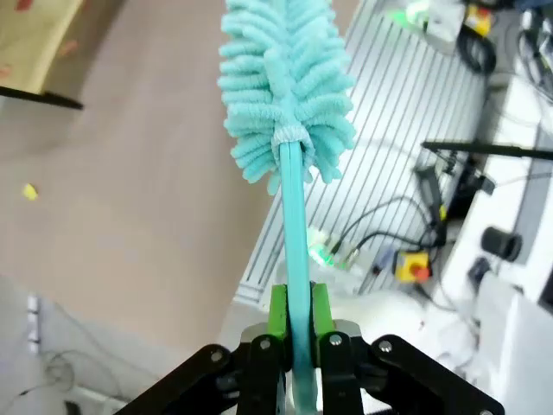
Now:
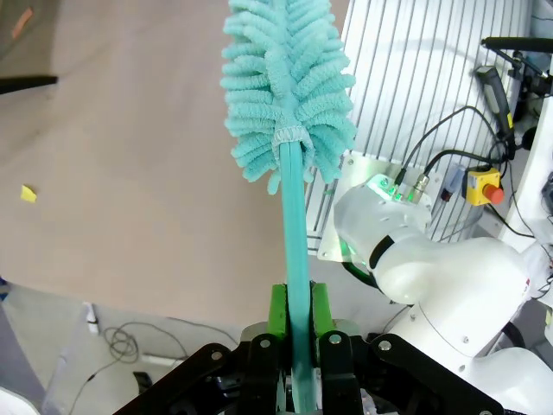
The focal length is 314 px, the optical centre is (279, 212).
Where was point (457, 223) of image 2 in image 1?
hidden
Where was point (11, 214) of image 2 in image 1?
[10, 205]
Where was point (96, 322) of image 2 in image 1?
[38, 341]
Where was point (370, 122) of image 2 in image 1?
[317, 201]
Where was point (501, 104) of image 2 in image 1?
[436, 197]
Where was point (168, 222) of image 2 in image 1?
[142, 246]
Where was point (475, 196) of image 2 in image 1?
[403, 273]
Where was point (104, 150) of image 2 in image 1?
[106, 176]
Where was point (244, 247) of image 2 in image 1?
[198, 280]
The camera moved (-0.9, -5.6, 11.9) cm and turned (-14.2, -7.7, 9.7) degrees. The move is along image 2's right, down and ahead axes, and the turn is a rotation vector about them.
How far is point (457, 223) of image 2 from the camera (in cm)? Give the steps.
Same point in image 1: hidden, so can't triangulate
Estimated depth ≈ 68.1 cm
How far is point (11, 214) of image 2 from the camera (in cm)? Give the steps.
Same point in image 1: (10, 205)
Lens distortion: too large to triangulate
Estimated depth ≈ 41.6 cm
